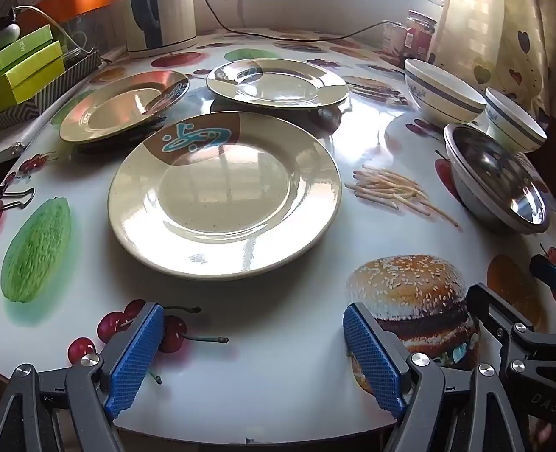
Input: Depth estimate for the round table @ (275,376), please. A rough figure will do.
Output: 10 cm or so.
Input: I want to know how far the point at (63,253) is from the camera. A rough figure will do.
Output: I'd say 13 cm.
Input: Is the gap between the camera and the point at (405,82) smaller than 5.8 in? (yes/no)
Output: No
